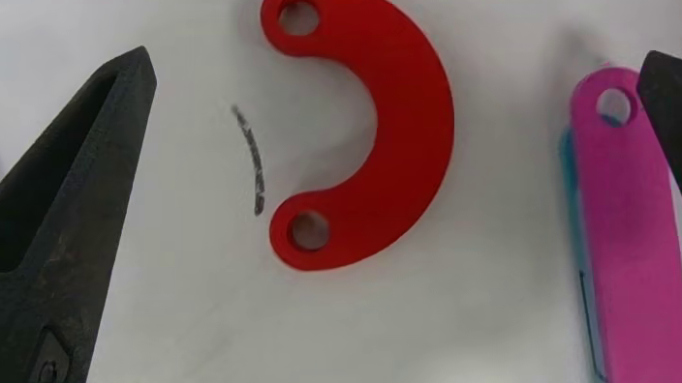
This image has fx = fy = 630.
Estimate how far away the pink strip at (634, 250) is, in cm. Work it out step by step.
Actual span ≈ 2.1 cm
Edge pixels: (589, 257), (678, 244)
Span in the image = √((678 − 589)² + (257 − 244)²) = 90 px
Distance = focal length × actual span / span in the image = 630 × 2.1 / 90 = 14.7 cm
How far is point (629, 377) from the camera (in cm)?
13.9
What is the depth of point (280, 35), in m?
0.149
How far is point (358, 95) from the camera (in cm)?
15.5
